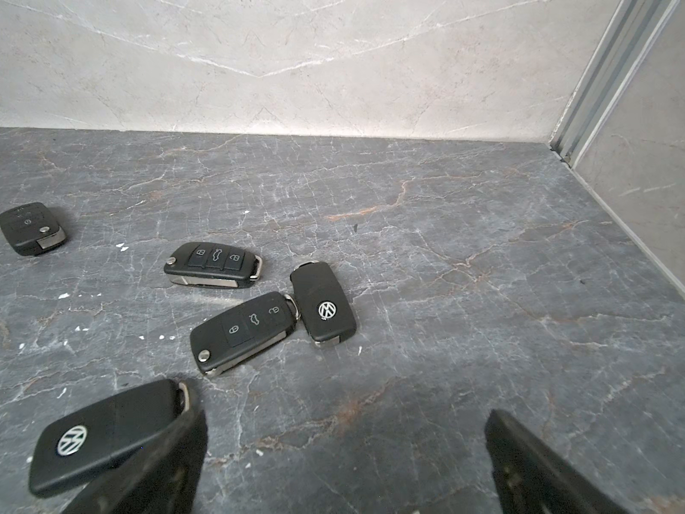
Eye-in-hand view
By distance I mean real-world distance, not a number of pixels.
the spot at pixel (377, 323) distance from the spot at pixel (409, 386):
5 centimeters
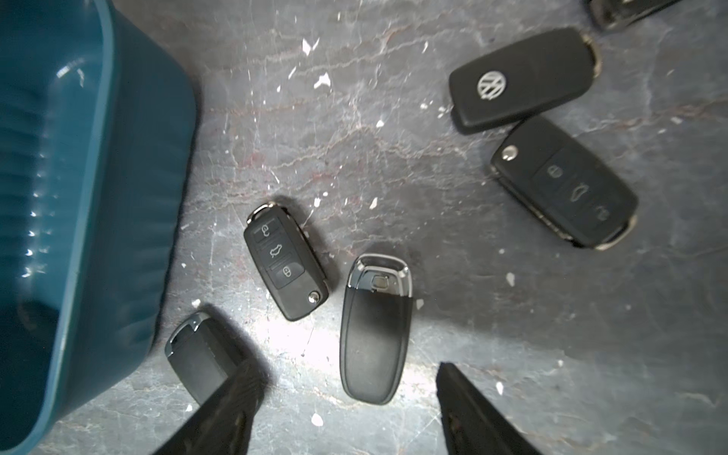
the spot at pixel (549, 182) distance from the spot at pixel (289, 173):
15 centimeters
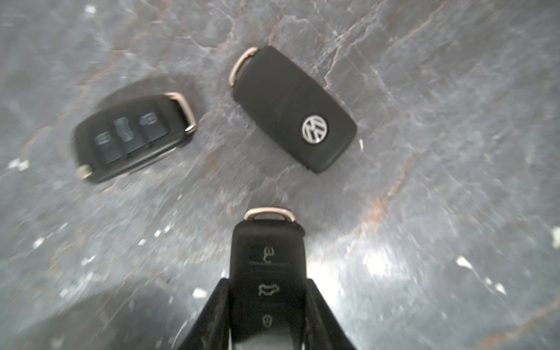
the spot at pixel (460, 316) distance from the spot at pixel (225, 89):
18 centimeters
